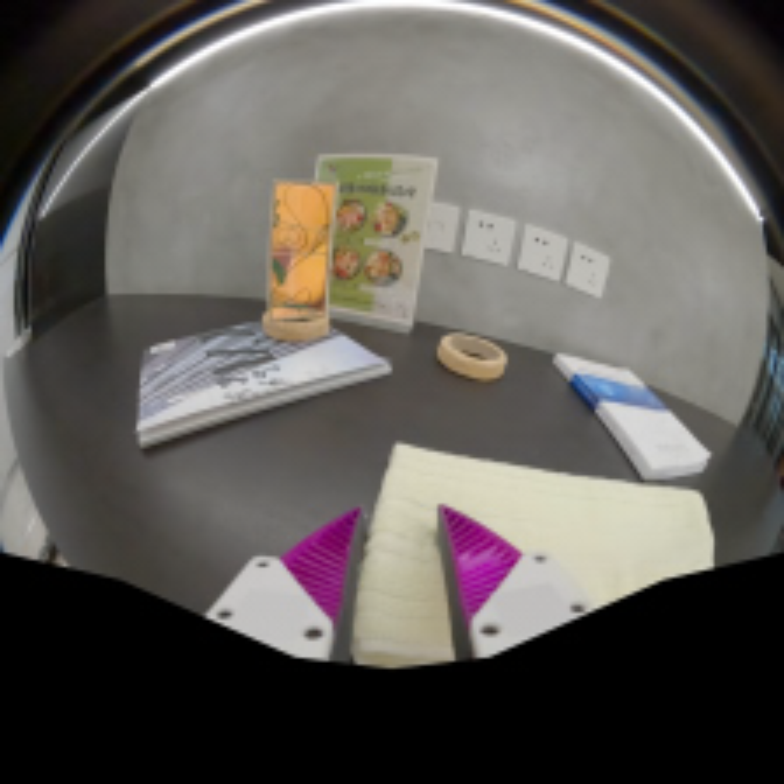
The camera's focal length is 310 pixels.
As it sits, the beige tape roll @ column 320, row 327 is 0.034 m tall.
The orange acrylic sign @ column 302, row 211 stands 0.224 m high.
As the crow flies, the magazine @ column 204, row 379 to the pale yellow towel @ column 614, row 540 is 0.430 m.
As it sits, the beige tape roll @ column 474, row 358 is 0.029 m tall.
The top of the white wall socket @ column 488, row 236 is 0.225 m above the work surface.
